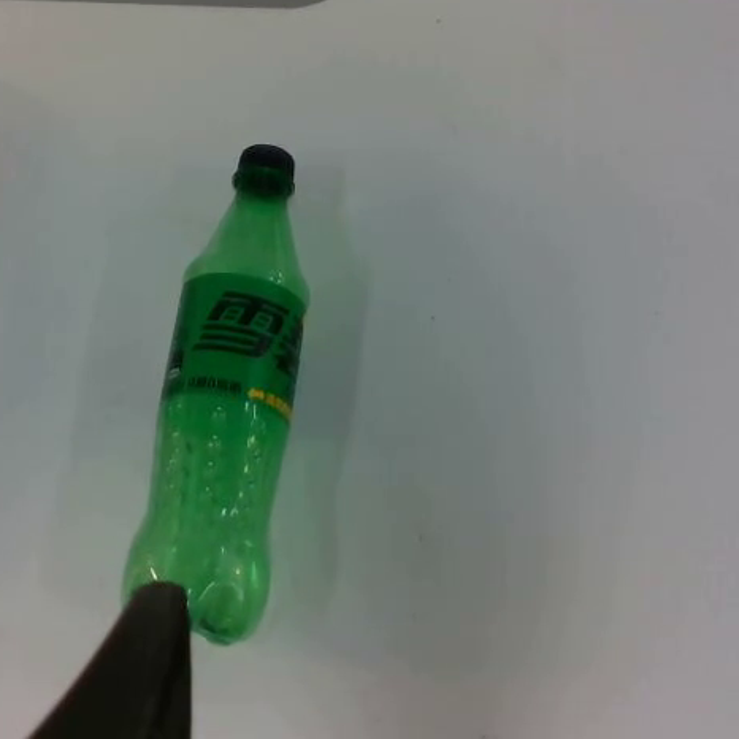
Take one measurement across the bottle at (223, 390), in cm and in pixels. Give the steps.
Real span ≈ 5.7 cm
Edge pixels: (165, 378), (291, 404)
Span in pixels = √((291 − 165)² + (404 − 378)²) = 129 px
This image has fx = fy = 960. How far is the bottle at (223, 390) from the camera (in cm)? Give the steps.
Depth = focal length × real span ÷ span in pixels = 960 × 5.7 ÷ 129 = 42.4 cm
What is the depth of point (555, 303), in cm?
48.7
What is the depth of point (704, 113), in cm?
52.4
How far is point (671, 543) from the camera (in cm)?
43.8
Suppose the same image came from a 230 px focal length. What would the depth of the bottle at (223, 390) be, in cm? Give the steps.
Depth = focal length × real span ÷ span in pixels = 230 × 5.7 ÷ 129 = 10.2 cm
